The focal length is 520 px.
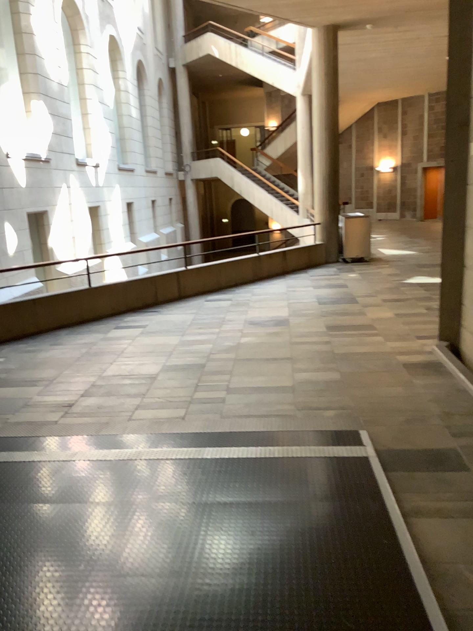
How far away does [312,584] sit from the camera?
2.21m

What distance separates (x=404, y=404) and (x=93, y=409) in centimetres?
256

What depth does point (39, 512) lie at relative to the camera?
2904mm

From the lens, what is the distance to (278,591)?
218cm

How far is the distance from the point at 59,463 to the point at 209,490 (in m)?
1.14

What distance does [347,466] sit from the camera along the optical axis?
3.22 meters

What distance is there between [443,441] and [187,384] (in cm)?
232

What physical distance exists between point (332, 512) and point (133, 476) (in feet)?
4.18

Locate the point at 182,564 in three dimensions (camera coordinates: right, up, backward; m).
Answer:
(-0.24, -1.17, -2.38)

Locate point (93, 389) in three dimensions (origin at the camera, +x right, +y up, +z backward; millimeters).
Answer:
(-1329, -758, -4883)

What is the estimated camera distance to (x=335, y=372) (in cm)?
492

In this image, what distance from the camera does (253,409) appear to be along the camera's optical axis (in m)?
4.23

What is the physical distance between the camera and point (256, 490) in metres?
3.00

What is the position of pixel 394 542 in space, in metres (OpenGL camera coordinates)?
(0.75, -1.10, -2.46)

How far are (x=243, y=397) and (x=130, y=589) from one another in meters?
2.39

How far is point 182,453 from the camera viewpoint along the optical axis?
3.54 metres

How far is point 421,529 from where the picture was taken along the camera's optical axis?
2680mm
